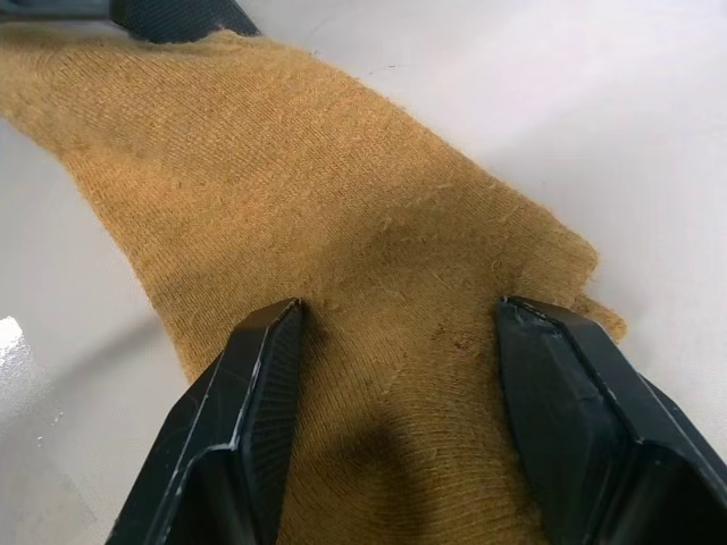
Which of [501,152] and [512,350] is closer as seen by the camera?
[512,350]

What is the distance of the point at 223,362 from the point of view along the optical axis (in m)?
0.071

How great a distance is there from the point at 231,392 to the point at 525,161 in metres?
0.087

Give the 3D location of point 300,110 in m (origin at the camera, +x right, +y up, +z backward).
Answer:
(-0.014, 0.041, -0.112)

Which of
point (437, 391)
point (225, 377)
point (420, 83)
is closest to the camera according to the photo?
point (225, 377)

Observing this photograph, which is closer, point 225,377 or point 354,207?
point 225,377

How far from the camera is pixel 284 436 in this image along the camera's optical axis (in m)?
0.076

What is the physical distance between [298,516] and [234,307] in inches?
1.76

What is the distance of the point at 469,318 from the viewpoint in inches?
3.78

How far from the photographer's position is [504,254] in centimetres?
9.9

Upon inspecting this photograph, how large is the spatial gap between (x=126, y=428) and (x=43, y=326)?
0.035m

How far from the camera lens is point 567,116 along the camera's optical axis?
0.404 feet

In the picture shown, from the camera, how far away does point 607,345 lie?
0.069 meters

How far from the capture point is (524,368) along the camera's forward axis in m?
0.080

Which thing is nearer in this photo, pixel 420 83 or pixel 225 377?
pixel 225 377

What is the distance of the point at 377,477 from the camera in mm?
84

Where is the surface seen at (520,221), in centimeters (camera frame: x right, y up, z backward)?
(3.7, 1.1, -10.2)

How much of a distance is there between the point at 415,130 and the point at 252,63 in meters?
0.047

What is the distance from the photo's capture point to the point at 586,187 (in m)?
0.109

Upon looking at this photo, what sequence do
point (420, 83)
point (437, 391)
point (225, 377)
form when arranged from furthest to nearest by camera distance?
1. point (420, 83)
2. point (437, 391)
3. point (225, 377)

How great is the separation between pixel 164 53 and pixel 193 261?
0.058 meters

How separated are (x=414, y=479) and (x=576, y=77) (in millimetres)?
123

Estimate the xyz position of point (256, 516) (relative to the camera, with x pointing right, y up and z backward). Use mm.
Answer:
(-15, -35, -64)
